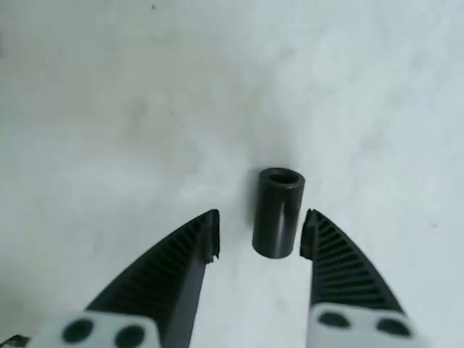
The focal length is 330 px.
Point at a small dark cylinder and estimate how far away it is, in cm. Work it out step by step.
Position in the image: (278, 179)
Opposite edges: (273, 258), (283, 168)
Apparent size = sqrt((283 - 273)^2 + (258 - 168)^2) = 91 px
Real size ≈ 4.0 cm
Depth = focal length * real size / apparent size = 330 * 4.0 / 91 = 14.5 cm
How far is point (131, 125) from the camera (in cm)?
13.9
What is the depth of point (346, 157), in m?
0.146
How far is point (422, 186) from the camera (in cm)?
15.2
